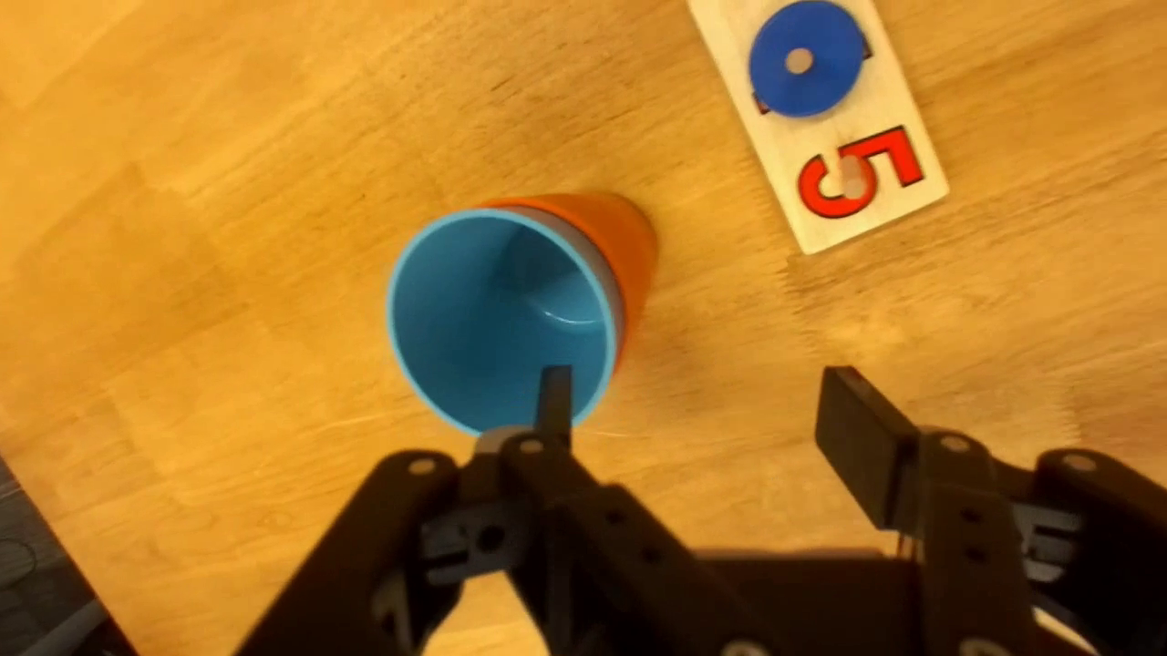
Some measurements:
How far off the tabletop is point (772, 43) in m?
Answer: 0.023 meters
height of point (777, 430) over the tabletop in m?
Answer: 0.000 meters
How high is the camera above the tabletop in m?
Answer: 0.282 meters
